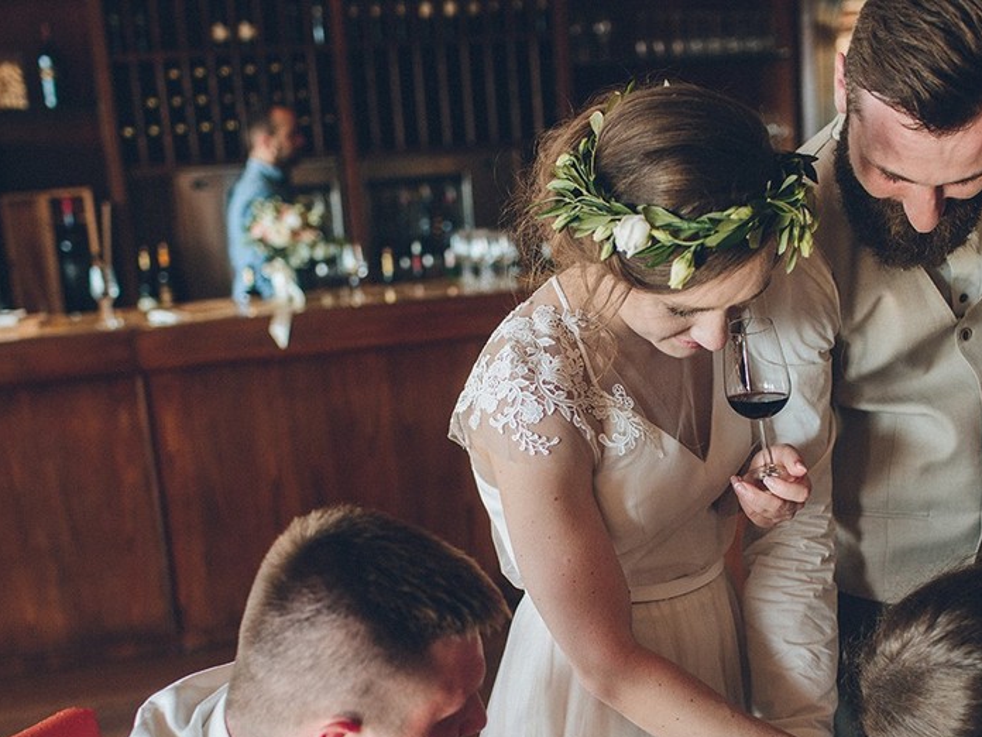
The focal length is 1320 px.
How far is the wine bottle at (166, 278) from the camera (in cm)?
641.0
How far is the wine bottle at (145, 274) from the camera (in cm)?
641.4
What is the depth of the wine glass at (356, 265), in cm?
547.7
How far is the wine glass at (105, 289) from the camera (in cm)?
497.7
